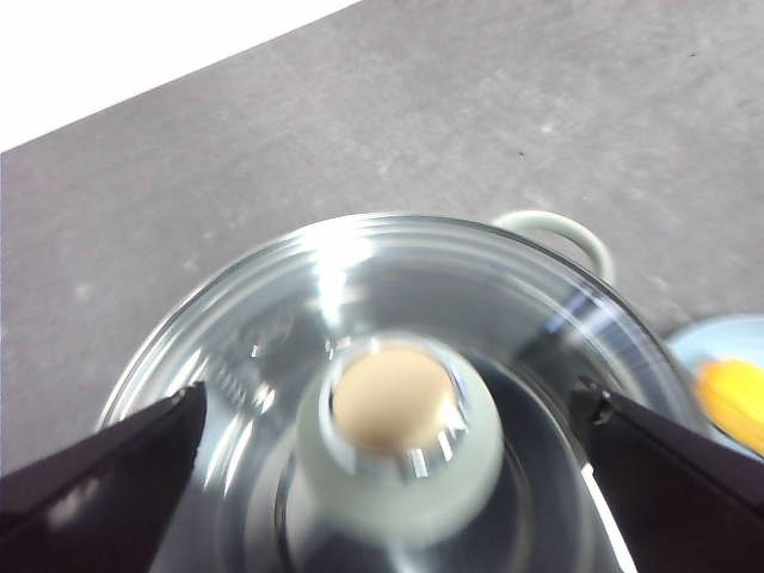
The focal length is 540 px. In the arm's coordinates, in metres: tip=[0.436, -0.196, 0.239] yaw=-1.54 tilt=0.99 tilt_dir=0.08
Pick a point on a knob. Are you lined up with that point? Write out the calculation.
Knob: pixel (396, 431)
Going straight down, the gripper lands at: (399, 444)
Error right in the picture ~ 0.000 m
Error up in the picture ~ 0.004 m
Picture right, in the arm's axes = (cos(yaw), sin(yaw)) = (cos(-1.54), sin(-1.54)) = (0.031, -1.000)
Picture up, in the arm's axes = (-sin(yaw), cos(yaw)) = (1.000, 0.031)
Move = error right * picture right + error up * picture up = 0.000 * (0.031, -1.000) + 0.004 * (1.000, 0.031) = (0.004, 0.000) m
Target = tip + move = (0.436, -0.196) + (0.004, 0.000) = (0.440, -0.196) m
Distance to move = sqrt(0.004**2 + 0.000**2) = 0.004 m
Lined up (within 0.02 m)? 0.004 < 0.02, so yes
